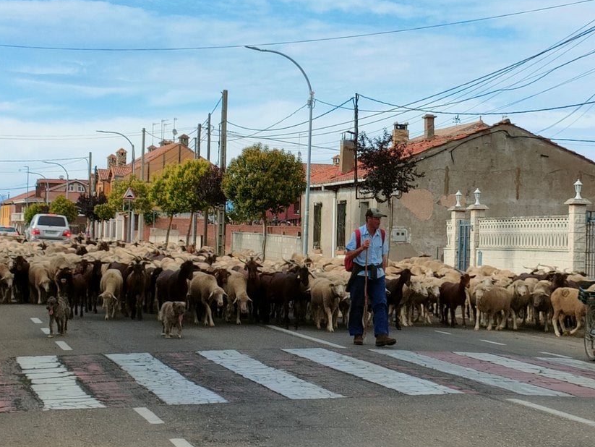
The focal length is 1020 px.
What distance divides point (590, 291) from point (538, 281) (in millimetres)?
6878

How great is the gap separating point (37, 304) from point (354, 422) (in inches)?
578

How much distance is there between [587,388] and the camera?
422 inches

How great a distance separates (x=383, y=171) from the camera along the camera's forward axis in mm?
36749

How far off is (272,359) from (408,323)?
731 cm

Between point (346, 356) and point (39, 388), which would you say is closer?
point (39, 388)

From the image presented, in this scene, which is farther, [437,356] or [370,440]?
[437,356]

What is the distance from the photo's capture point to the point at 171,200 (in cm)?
5963

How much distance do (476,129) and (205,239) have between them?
1998 cm

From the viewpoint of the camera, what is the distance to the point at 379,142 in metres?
37.2

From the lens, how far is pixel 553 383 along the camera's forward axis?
10999 millimetres

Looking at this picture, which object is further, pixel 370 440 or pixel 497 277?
pixel 497 277

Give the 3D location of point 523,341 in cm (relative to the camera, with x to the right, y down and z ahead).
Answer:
(382, 198, 1709)

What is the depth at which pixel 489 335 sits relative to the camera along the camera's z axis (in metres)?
17.8

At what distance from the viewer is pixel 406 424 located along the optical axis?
8.29 m

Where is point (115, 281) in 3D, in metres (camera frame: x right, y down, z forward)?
(-3.31, 1.04, 18.48)

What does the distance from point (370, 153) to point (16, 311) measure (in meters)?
19.3

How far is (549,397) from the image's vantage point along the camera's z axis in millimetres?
9902

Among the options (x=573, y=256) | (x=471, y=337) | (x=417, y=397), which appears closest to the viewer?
(x=417, y=397)

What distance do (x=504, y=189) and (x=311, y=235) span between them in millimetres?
11587

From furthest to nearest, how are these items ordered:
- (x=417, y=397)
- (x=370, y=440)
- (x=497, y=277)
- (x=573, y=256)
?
(x=573, y=256), (x=497, y=277), (x=417, y=397), (x=370, y=440)

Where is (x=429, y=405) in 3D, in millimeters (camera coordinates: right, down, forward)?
(1201, 1650, 9178)

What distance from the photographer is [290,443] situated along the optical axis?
7.56 metres
